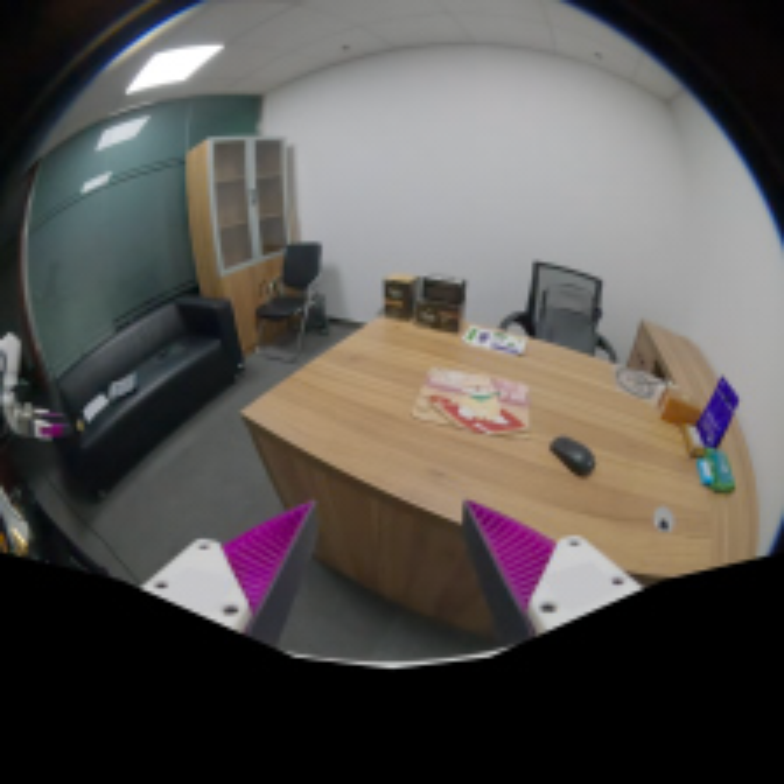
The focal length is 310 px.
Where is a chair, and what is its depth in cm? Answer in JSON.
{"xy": [565, 309], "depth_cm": 134.8}
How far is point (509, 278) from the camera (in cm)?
189.7
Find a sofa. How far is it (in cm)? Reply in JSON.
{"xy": [141, 372], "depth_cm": 149.4}
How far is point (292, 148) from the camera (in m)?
1.909
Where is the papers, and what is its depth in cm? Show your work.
Position in the image: (470, 397)
Edge pixels: (421, 394), (528, 412)
Size in the image = √((528 - 421)² + (412 - 394)²) = 109 px
Actual size ≈ 25.6 cm
Distance = focal length × actual size / size in the image = 310 × 25.6 / 109 = 72.8 cm
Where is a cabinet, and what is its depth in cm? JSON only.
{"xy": [239, 239], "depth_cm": 189.3}
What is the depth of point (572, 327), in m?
1.323
